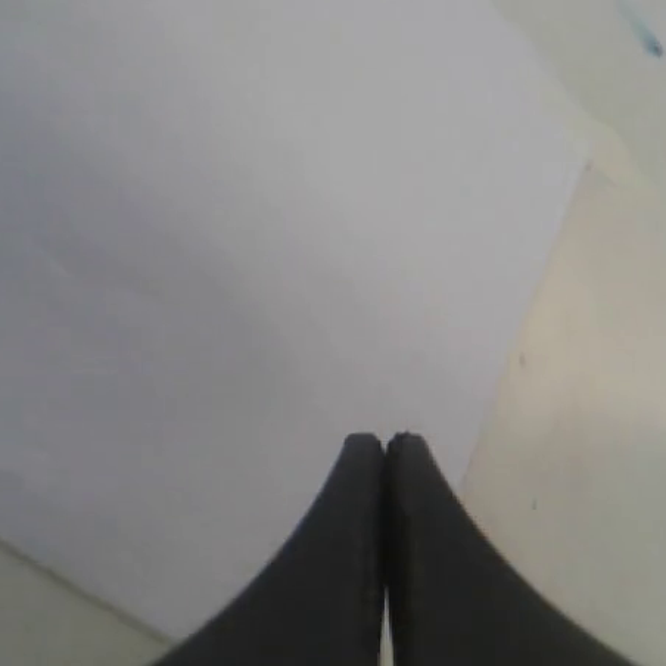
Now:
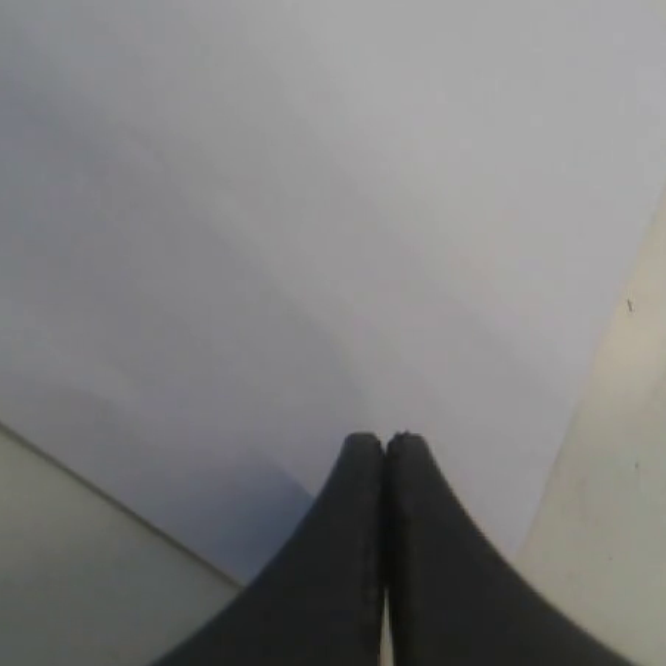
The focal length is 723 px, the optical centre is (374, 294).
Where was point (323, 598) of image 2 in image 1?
on the gripper
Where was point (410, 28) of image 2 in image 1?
[313, 130]
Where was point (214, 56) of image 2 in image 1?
[136, 166]
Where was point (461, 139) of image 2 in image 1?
[362, 222]
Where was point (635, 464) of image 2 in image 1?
[531, 502]
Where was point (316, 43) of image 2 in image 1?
[227, 149]
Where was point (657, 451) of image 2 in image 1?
[551, 489]
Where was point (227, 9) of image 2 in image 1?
[147, 126]
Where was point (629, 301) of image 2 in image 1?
[522, 356]
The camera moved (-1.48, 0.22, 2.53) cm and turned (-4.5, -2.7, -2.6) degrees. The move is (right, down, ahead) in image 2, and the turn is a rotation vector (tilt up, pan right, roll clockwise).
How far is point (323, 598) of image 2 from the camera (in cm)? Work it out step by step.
Match in image 1: it moves with the camera, so can't triangulate
Depth ≈ 7.2 cm
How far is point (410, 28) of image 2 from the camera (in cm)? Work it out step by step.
Match in image 1: (313, 130)
Lens distortion: small
Corrected for the turn = (313, 130) rotated by (4.5, 2.7, 2.6) degrees = (355, 68)
Shift in x = 355 - 410 = -55 px
Pixels from centre = 355 - 374 = -19 px
Depth = (focal length · move right - pixels from centre · move ahead) / shift = (723 · (-1.48) - (-19) · 2.53) / (-55) = (-1070.04 - (-48.07)) / (-55) = -1021.97 / (-55) = 18.6 cm
